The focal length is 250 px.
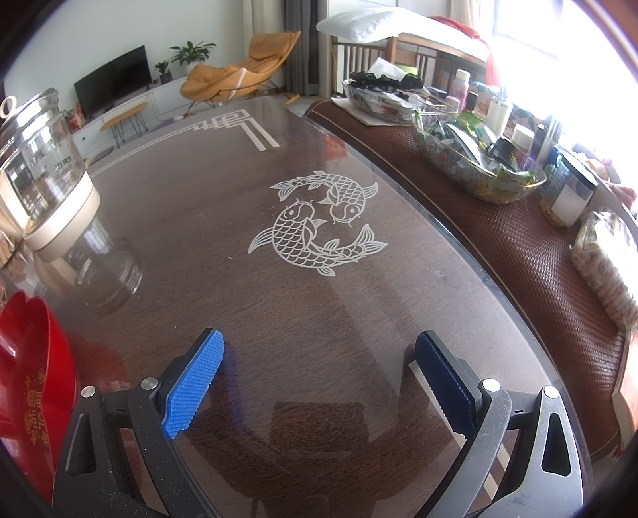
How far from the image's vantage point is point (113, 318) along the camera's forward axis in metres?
0.121

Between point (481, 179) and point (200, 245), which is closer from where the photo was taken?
point (200, 245)

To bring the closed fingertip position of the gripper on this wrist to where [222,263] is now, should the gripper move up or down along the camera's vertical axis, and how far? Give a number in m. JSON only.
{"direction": "up", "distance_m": 0.037}

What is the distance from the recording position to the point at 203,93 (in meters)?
1.199

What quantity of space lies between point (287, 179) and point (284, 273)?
0.097 meters

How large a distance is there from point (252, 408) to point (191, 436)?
1.44 inches

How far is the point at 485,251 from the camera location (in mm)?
247

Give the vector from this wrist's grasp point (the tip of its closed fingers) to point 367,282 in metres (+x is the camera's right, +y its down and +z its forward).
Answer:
(0.028, -0.026, 0.008)

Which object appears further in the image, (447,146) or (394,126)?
(394,126)

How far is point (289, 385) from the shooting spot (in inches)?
4.11

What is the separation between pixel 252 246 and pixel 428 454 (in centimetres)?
15.6

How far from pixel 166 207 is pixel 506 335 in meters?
0.275

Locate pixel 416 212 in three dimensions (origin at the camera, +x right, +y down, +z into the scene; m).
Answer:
(0.076, -0.038, 0.173)

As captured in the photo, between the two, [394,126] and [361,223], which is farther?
[394,126]

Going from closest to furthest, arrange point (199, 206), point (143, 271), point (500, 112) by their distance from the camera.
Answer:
point (143, 271), point (199, 206), point (500, 112)

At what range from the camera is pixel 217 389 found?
10.2cm

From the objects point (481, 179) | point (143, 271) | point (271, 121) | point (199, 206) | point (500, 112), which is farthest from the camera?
point (500, 112)

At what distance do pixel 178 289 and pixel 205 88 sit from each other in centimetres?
167.0

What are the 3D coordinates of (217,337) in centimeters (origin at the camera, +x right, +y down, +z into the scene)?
(-4.6, 3.5, 10.5)

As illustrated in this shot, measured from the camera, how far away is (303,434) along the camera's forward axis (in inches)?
3.55

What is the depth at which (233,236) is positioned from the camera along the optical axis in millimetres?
161

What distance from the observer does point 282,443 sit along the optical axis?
87 millimetres

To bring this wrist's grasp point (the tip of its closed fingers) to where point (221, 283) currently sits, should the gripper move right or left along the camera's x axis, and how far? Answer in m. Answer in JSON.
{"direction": "left", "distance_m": 0.057}

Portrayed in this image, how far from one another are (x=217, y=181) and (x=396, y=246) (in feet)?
0.540

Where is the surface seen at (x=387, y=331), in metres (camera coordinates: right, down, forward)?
(0.037, 0.035, 0.120)

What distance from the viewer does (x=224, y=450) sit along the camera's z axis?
83mm

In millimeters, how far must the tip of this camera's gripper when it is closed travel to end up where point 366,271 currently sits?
45
